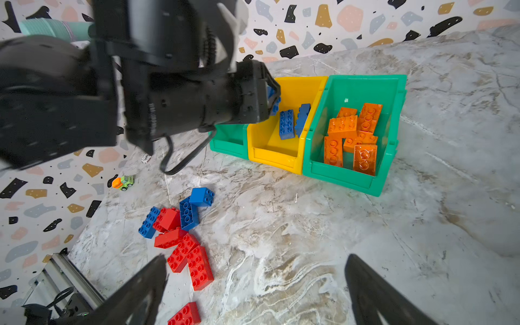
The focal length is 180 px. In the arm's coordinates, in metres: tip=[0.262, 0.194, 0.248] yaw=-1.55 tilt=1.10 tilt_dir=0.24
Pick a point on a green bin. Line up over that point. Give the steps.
Green bin: pixel (349, 90)
Going straight down, the gripper lands at: (316, 284)
Error right in the picture ~ 0.118 m
Error up in the picture ~ 0.286 m
Picture right, in the arm's axes = (cos(yaw), sin(yaw)) = (cos(-1.55), sin(-1.55)) = (0.021, -1.000)
Picture up, in the arm's axes = (-sin(yaw), cos(yaw)) = (1.000, 0.021)
Move = error right * picture right + error up * picture up = 0.118 * (0.021, -1.000) + 0.286 * (1.000, 0.021) = (0.288, -0.112) m
Target = tip + move = (0.262, 0.194) + (0.288, -0.112) = (0.550, 0.082) m
Distance to move = sqrt(0.288**2 + (-0.112)**2) = 0.309 m
Lined up to begin with (within 0.02 m)? 0.309 >= 0.02, so no
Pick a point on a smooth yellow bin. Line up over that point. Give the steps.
Smooth yellow bin: pixel (296, 93)
Going straight down, the gripper lands at: (316, 284)
Error right in the picture ~ 0.023 m, ignoring height (the point only appears left of the landing spot because of the viewpoint)
Error up in the picture ~ 0.334 m
Picture right, in the arm's axes = (cos(yaw), sin(yaw)) = (cos(-1.55), sin(-1.55)) = (0.021, -1.000)
Picture up, in the arm's axes = (-sin(yaw), cos(yaw)) = (1.000, 0.021)
Move = error right * picture right + error up * picture up = 0.023 * (0.021, -1.000) + 0.334 * (1.000, 0.021) = (0.334, -0.016) m
Target = tip + move = (0.262, 0.194) + (0.334, -0.016) = (0.596, 0.178) m
Distance to move = sqrt(0.334**2 + (-0.016)**2) = 0.334 m
Lined up to begin with (within 0.02 m)? 0.334 >= 0.02, so no
